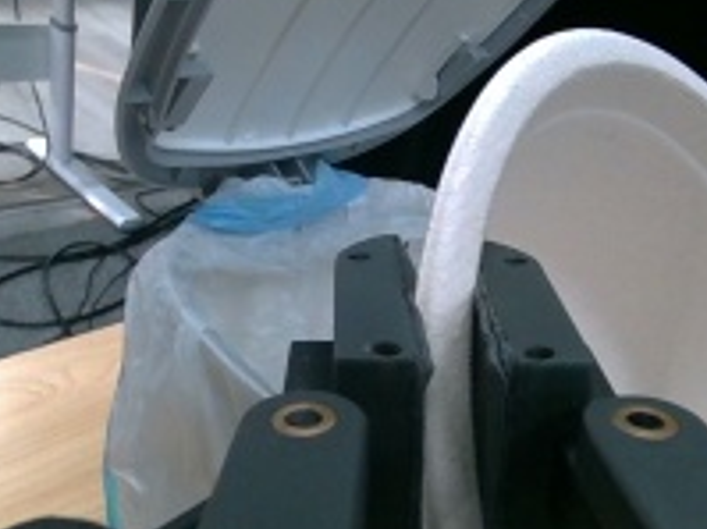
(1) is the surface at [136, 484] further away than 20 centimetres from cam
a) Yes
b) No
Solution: a
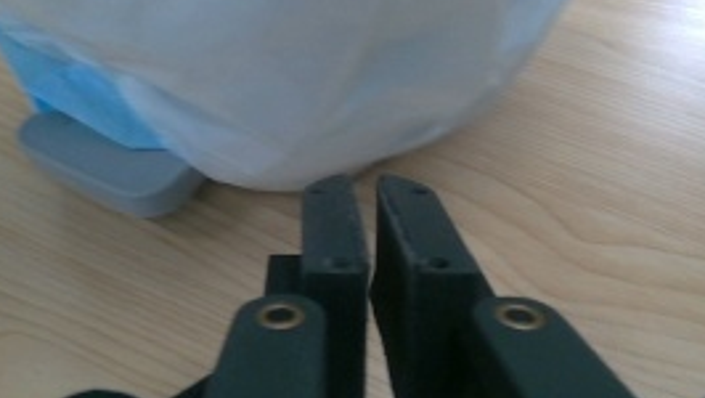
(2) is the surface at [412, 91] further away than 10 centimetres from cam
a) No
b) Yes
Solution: b
